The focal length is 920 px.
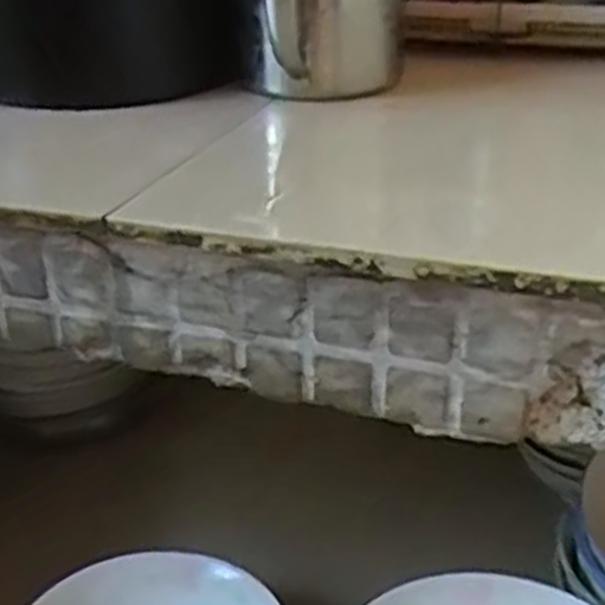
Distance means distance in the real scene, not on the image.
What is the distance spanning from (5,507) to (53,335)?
513 mm

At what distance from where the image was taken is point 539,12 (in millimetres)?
517

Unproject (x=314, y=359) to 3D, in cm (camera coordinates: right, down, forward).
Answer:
(0.4, 2.1, 33.6)

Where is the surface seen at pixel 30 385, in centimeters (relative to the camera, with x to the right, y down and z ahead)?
(-24.1, 7.3, 80.8)

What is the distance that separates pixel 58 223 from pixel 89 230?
13 mm

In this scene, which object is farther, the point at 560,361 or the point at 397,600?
the point at 397,600

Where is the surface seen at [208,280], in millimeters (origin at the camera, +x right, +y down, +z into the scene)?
(-35, -8, 341)

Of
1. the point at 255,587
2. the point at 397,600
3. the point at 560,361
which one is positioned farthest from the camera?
the point at 255,587

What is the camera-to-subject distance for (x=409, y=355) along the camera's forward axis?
12.66 inches

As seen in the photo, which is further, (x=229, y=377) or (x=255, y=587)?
(x=255, y=587)

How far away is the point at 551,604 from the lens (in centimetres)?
50.4

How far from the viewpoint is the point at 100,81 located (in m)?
0.530

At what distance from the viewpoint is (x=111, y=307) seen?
359 millimetres

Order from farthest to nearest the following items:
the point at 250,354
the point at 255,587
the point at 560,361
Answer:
1. the point at 255,587
2. the point at 250,354
3. the point at 560,361

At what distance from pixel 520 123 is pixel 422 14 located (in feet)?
0.305

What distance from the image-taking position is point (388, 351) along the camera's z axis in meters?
0.325

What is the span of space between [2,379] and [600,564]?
51.5 centimetres

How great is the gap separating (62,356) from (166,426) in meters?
0.114

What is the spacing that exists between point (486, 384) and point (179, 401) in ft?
1.796

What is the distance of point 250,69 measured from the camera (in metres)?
0.477

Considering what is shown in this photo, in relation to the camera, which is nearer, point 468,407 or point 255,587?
point 468,407

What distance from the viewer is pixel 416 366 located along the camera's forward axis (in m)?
0.323

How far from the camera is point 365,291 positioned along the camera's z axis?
0.318 meters
